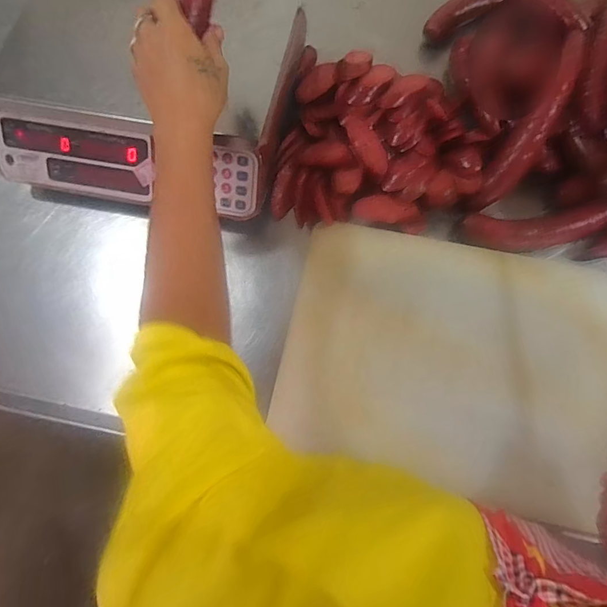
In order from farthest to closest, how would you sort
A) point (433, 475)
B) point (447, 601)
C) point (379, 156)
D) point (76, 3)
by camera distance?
point (76, 3), point (379, 156), point (433, 475), point (447, 601)

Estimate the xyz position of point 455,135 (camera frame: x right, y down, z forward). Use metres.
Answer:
(0.197, -0.217, 0.486)

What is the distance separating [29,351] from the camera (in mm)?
533

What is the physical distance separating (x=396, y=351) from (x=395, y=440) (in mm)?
99

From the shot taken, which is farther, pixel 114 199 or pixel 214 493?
pixel 114 199

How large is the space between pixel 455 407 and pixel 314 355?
0.172 m

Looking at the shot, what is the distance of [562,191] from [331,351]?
14.71 inches

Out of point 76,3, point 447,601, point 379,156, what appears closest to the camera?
point 447,601

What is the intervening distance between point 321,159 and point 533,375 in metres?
0.364

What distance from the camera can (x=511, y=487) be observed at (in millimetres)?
412

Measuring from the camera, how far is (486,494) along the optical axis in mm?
417

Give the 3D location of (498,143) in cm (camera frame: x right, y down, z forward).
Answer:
(25.2, -20.6, 47.9)

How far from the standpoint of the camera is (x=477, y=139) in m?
0.478

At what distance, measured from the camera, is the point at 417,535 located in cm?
23.5

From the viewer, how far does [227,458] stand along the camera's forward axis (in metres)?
0.234

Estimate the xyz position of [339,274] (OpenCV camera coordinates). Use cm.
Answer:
(4.6, -3.7, 48.8)

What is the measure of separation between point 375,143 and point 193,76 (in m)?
0.241

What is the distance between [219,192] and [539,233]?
0.408 meters

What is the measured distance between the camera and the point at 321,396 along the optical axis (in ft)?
1.477

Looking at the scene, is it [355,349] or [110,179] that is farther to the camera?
[110,179]

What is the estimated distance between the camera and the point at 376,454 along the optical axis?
0.436m

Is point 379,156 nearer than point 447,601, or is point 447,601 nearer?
point 447,601

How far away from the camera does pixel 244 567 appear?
0.584 ft
